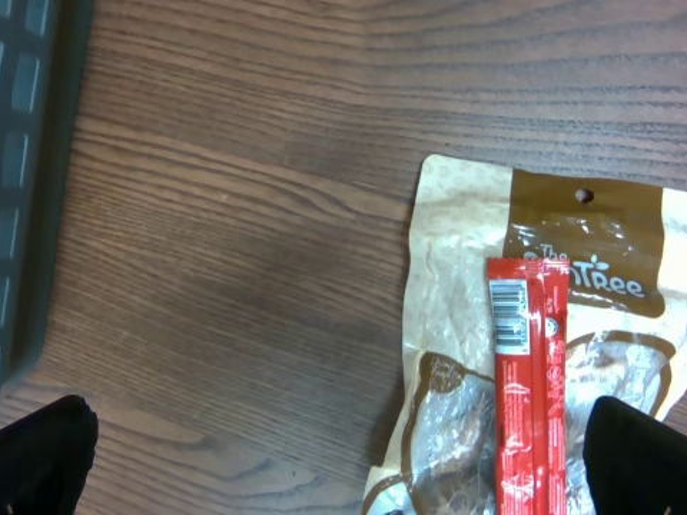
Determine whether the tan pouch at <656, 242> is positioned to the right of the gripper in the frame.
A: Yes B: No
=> A
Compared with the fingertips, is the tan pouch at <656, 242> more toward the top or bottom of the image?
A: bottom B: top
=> B
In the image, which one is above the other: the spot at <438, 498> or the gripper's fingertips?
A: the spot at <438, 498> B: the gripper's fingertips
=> B
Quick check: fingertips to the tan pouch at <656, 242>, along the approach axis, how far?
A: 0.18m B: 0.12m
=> B
